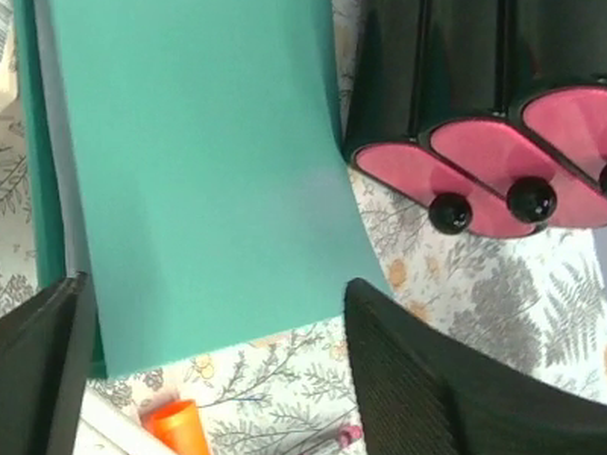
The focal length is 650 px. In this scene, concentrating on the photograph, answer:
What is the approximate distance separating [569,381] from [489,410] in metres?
0.619

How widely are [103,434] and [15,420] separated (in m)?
0.210

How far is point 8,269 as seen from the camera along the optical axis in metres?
0.283

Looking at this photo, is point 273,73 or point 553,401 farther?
point 273,73

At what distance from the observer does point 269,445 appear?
0.377m

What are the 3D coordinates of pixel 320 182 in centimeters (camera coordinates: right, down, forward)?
(0.9, -2.6, 37.6)

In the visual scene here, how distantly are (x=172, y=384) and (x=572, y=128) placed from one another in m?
0.257

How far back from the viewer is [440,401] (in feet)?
0.303

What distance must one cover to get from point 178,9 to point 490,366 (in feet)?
0.630

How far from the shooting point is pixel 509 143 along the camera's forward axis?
1.303ft

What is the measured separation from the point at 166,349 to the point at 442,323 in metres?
0.361

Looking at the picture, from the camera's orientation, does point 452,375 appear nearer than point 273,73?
Yes

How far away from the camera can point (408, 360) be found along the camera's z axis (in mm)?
106

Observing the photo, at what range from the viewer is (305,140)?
36.9 cm

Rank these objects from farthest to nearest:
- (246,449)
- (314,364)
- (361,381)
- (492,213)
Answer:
(492,213), (314,364), (246,449), (361,381)

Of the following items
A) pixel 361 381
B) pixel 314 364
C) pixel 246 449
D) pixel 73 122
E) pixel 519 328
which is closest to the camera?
pixel 361 381

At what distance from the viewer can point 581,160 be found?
1.332 feet

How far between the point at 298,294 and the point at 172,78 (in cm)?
11.6

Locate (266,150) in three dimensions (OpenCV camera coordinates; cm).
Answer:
(-1.8, -3.6, 30.4)

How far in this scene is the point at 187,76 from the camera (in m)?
0.238

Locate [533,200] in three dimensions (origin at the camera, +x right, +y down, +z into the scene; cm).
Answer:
(14.2, -1.7, 42.8)

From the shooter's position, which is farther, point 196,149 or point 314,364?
point 314,364

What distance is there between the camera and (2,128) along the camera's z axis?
7.18 inches
